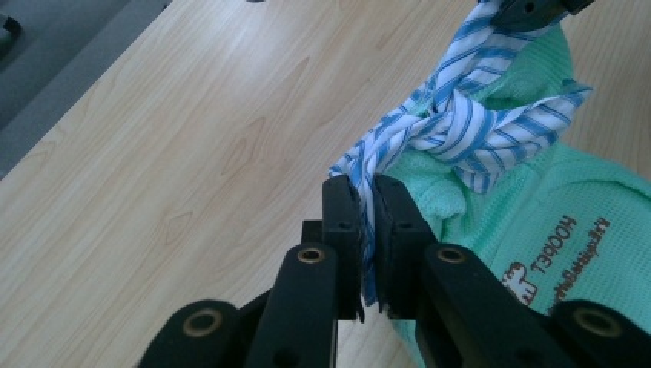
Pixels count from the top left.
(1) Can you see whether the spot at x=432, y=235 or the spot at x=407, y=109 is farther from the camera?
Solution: the spot at x=407, y=109
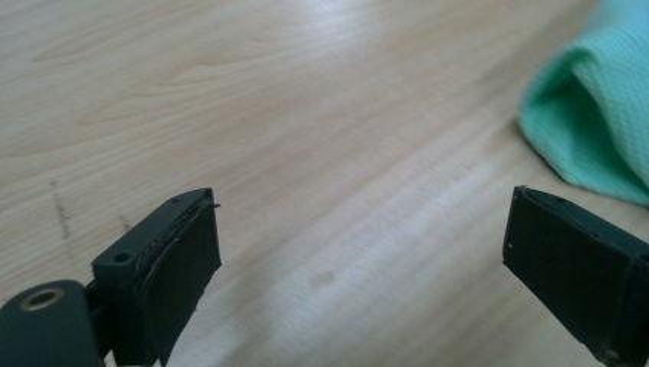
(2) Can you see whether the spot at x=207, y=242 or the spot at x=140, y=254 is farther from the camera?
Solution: the spot at x=207, y=242
